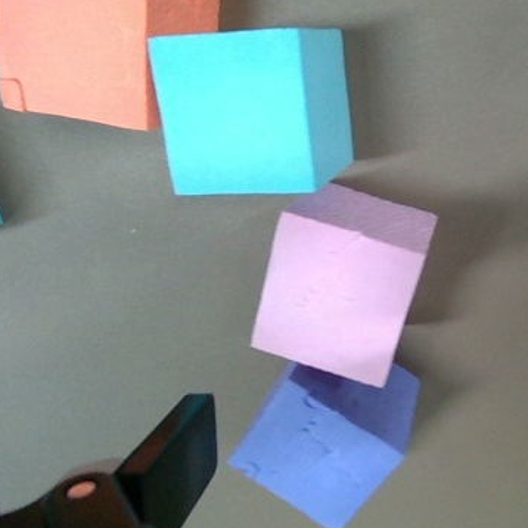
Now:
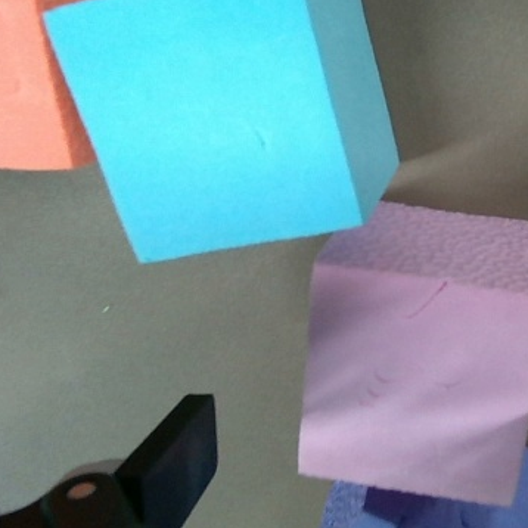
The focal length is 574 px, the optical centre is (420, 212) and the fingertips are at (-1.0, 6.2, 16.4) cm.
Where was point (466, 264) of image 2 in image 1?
[377, 228]
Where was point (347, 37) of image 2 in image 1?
[327, 77]
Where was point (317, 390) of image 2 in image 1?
[271, 291]
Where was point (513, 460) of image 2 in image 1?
[387, 356]
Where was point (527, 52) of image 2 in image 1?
[446, 101]
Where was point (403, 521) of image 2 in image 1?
[314, 392]
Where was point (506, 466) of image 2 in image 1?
[382, 360]
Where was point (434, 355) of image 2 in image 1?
[346, 280]
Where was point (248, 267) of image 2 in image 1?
[241, 206]
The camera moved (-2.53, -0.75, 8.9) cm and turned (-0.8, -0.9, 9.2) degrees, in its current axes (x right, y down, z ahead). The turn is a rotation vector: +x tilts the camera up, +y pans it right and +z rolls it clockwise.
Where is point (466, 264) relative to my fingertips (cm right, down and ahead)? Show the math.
Same point in image 1: (377, 228)
Lens distortion: small
Corrected for the turn = (377, 228) rotated by (0.8, 0.9, -9.2) degrees = (388, 226)
Disparity in x = 388 − 466 = -78 px
Pixels from centre = 388 − 420 = -32 px
Depth = (focal length × move right − pixels from centre × move ahead) / disparity = (574 × (-2.53) − (-32) × 8.9) / (-78) = (-1452.22 − (-284.8)) / (-78) = -1167.42 / (-78) = 15.0 cm
Right of the camera = (x − centre x) × depth / focal length = (466 − 420) × 15.0 / 574 = 1.2 cm
Down from the camera = (y − centre y) × depth / focal length = (264 − 212) × 15.0 / 574 = 1.4 cm
From the fingertips = (right, down, depth) − fingertips = (1.2, 1.4, 15.0) − (-1.0, 6.2, 16.4) = (2.2, -4.8, -1.4) cm
Is that point where the fingertips would close? no
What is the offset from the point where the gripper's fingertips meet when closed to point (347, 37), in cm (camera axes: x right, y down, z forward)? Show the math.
Same point in image 1: (327, 77)
Lens distortion: small
Corrected for the turn = (327, 77) rotated by (0.8, 0.9, -9.2) degrees = (315, 85)
Disparity in y = 85 − 37 = 48 px
Pixels from centre = 85 − 212 = -127 px
Depth = (focal length × move down − pixels from centre × move ahead) / disparity = (574 × (-0.75) − (-127) × 8.9) / 48 = (-430.5 − (-1130.3)) / 48 = 699.8 / 48 = 14.6 cm
Right of the camera = (x − centre x) × depth / focal length = (347 − 420) × 14.6 / 574 = -1.9 cm
Down from the camera = (y − centre y) × depth / focal length = (37 − 212) × 14.6 / 574 = -4.5 cm
From the fingertips = (right, down, depth) − fingertips = (-1.9, -4.5, 14.6) − (-1.0, 6.2, 16.4) = (-0.9, -10.7, -1.8) cm
Is that point where the fingertips would close? no
